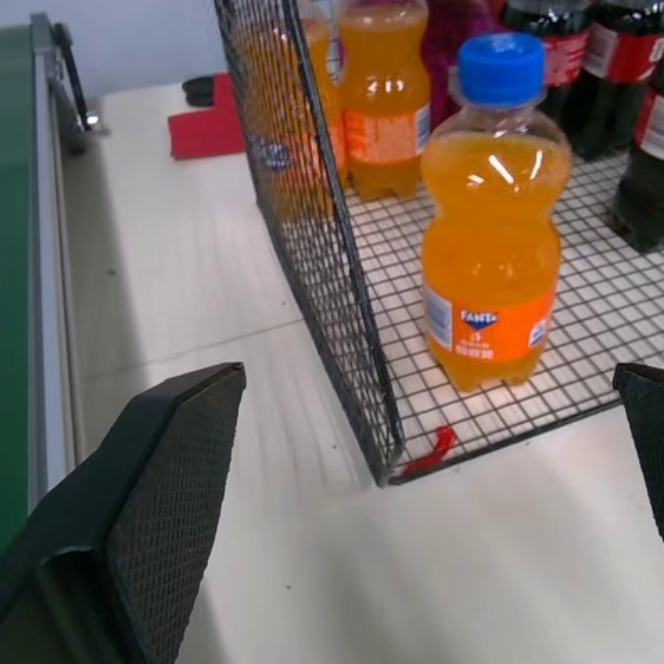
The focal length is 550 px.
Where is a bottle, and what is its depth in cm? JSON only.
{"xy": [498, 158], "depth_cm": 20.6}
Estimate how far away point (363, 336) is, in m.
0.190
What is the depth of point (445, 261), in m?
0.238
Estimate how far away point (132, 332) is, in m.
0.328
